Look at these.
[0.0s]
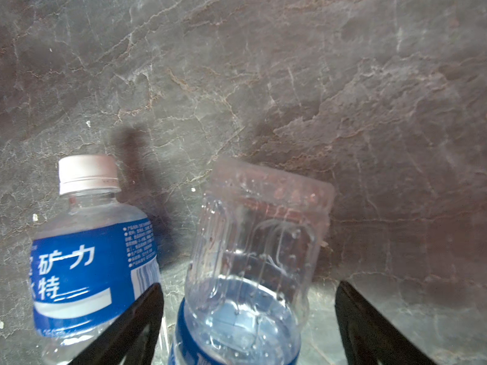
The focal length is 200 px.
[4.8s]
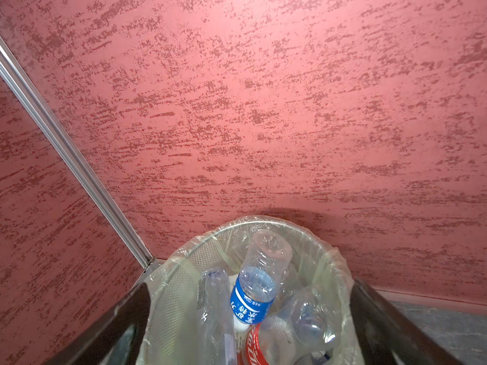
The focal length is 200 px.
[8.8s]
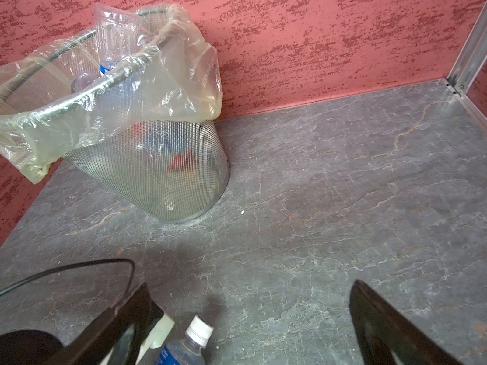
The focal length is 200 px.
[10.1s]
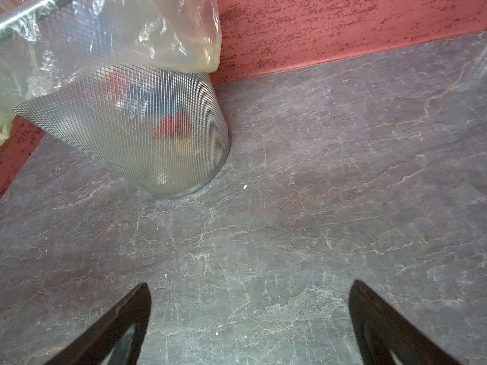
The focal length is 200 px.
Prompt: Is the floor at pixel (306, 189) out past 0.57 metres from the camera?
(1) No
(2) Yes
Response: 1

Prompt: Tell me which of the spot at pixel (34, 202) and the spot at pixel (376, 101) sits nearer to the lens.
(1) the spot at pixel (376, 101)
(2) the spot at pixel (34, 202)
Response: 1

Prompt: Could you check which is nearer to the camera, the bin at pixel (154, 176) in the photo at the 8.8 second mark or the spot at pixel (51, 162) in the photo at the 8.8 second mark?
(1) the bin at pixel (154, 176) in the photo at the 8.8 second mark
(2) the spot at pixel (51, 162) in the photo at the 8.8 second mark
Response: 2

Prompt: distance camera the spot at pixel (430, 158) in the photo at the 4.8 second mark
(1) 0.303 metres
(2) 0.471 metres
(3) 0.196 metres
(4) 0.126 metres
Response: 1

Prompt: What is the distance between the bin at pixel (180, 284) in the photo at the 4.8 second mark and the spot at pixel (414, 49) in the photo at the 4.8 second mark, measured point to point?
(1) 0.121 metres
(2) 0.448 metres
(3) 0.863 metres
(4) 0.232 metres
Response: 2

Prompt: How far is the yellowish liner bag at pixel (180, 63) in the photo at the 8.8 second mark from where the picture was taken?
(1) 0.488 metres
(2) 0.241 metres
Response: 2

